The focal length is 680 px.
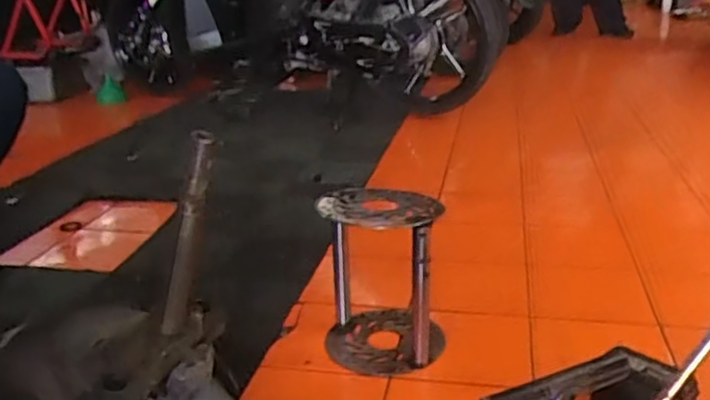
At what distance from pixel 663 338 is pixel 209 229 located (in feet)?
2.930

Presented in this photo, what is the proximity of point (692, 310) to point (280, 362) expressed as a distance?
0.765 meters

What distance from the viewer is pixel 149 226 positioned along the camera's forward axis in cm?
157.6

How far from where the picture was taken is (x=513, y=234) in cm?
146.0

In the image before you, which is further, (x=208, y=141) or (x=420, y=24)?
(x=420, y=24)

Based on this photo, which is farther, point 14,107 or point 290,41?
point 290,41

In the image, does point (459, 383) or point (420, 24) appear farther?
point (420, 24)

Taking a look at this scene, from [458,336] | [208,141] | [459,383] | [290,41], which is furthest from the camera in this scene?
[290,41]

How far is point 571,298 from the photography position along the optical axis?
1.362m

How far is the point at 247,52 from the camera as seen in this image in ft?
8.705

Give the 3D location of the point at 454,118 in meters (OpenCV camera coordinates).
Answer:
(0.404, -0.333, 2.783)

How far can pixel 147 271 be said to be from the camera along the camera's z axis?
1340 millimetres

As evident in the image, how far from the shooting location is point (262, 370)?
3.320ft

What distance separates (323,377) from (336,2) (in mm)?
1958

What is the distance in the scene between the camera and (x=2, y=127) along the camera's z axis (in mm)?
1389

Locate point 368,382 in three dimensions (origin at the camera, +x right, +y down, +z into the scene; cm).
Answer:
(1.9, 26.2, 98.1)

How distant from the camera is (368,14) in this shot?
9.146ft

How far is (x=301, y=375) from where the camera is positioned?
101.1 cm

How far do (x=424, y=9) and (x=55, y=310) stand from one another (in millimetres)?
1887

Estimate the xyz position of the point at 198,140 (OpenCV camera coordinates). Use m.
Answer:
(-0.151, -0.058, 0.660)

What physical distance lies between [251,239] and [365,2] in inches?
60.15

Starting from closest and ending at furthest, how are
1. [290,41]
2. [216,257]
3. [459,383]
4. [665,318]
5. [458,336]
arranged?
1. [459,383]
2. [458,336]
3. [665,318]
4. [216,257]
5. [290,41]

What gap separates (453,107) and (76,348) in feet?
7.324
